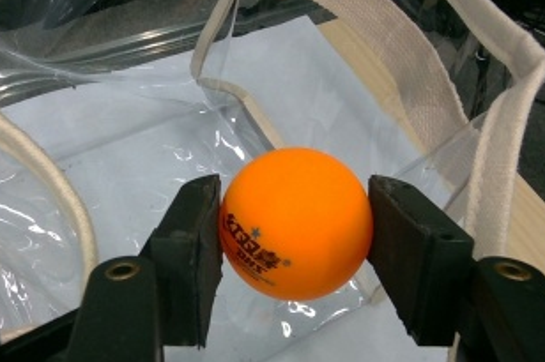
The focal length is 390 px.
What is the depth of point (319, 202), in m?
0.074
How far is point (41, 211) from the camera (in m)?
0.277
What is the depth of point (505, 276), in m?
0.065
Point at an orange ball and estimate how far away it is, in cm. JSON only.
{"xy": [296, 218], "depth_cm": 7.3}
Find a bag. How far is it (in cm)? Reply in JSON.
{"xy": [48, 179], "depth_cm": 9.6}
